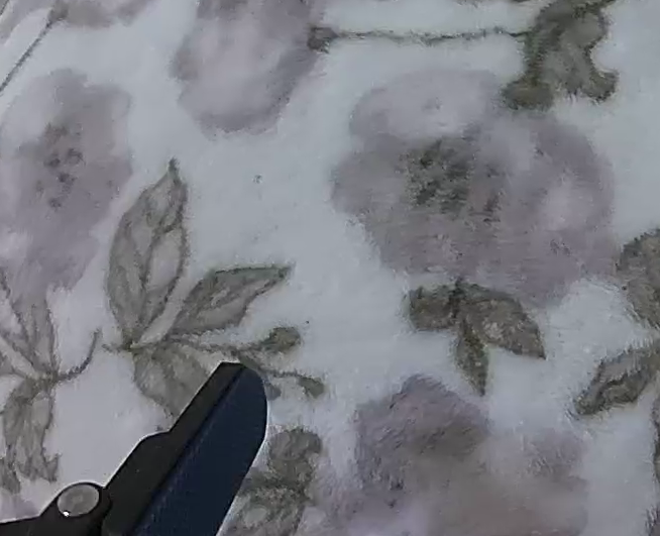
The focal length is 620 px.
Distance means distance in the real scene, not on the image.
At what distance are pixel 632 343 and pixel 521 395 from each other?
3.1 centimetres

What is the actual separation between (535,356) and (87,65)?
16.9 cm

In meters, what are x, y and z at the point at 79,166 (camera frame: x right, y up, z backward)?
(-0.083, 0.030, -0.188)

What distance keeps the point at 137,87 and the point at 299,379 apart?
103 mm

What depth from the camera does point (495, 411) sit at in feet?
0.486

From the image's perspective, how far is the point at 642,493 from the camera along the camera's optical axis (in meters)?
0.136

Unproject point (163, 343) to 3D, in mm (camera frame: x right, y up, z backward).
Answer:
(-48, -22, -172)

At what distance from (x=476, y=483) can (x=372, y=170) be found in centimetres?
8.6

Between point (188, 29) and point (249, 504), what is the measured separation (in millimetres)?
141

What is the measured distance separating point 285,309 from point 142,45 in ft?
0.326

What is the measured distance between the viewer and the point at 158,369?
0.564 feet

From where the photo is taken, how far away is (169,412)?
0.557 ft

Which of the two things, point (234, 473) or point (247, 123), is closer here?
point (234, 473)

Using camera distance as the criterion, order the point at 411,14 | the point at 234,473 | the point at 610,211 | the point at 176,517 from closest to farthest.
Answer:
the point at 176,517 < the point at 234,473 < the point at 610,211 < the point at 411,14

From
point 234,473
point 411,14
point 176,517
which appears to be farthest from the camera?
point 411,14

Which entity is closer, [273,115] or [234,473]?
[234,473]

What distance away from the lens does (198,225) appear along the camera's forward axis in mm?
175

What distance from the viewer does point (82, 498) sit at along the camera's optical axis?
0.273 feet

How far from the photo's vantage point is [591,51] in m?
0.155

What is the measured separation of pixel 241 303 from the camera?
0.552 feet

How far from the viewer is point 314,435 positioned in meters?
0.159

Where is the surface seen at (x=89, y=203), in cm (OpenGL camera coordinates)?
(-7.7, 1.8, -18.5)
